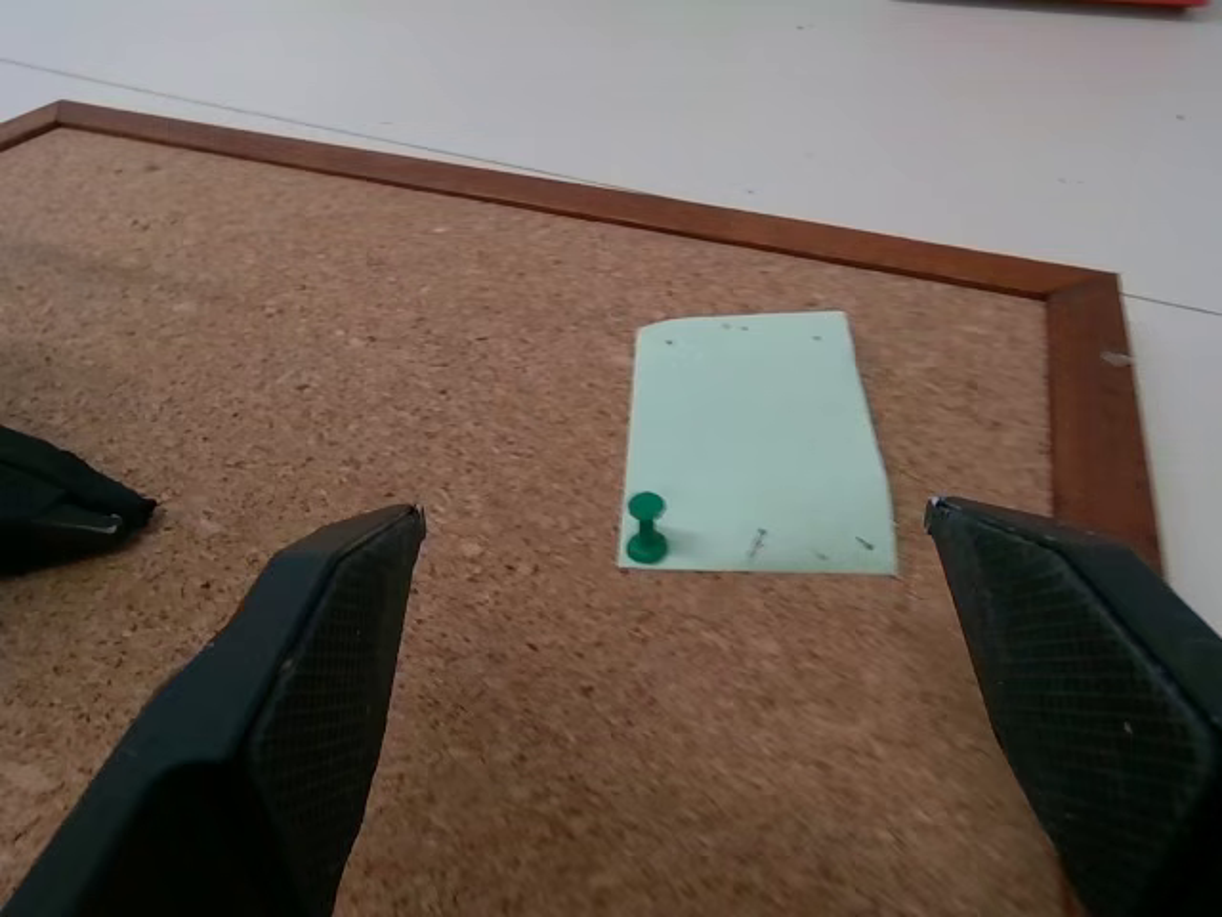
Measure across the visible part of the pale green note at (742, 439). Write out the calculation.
True span ~ 5.4 cm
Opposite edges: (629, 437), (875, 443)
Span in the image = sqrt((875 - 629)**2 + (443 - 437)**2) = 246 px
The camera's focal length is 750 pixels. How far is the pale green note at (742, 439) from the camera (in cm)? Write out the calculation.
Distance = focal length * true span / span in the image = 750 * 5.4 / 246 = 16.5 cm
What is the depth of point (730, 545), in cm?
14.4
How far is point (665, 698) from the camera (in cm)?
12.1
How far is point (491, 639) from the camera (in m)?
0.13
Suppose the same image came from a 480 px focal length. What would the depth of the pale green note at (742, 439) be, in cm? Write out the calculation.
Distance = focal length * true span / span in the image = 480 * 5.4 / 246 = 10.5 cm
